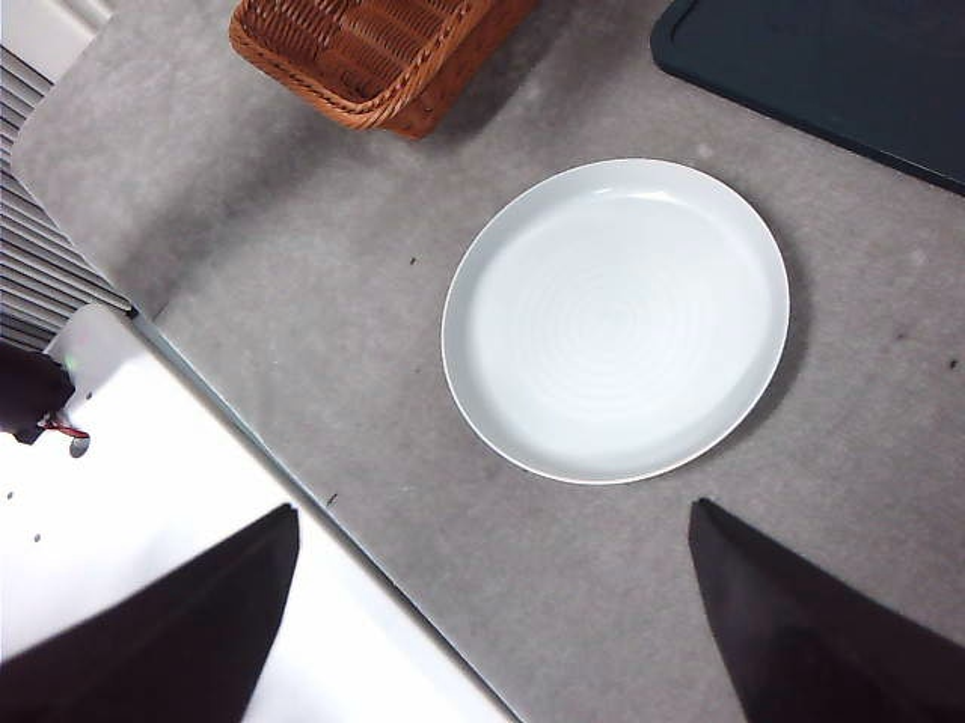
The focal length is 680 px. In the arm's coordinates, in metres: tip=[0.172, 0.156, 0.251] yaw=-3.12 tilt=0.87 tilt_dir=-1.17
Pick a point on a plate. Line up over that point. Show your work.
Plate: pixel (618, 305)
Spot straight below the gripper: (690, 612)
Offset right in the picture ≈ -0.020 m
Offset up in the picture ≈ 0.158 m
Picture right, in the arm's axes = (cos(yaw), sin(yaw)) = (cos(-3.12), sin(-3.12)) = (-1.000, -0.022)
Picture up, in the arm's axes = (-sin(yaw), cos(yaw)) = (0.022, -1.000)
Move = offset right · picture right + offset up · picture up = -0.020 · (-1.000, -0.022) + 0.158 · (0.022, -1.000) = (0.023, -0.158) m
Target = tip + move = (0.172, 0.156) + (0.023, -0.158) = (0.195, -0.002) m
Distance to move = √(0.023² + (-0.158)²) = 0.160 m
Lined up before the move (within 0.02 m)? 0.160 ≥ 0.02, so no
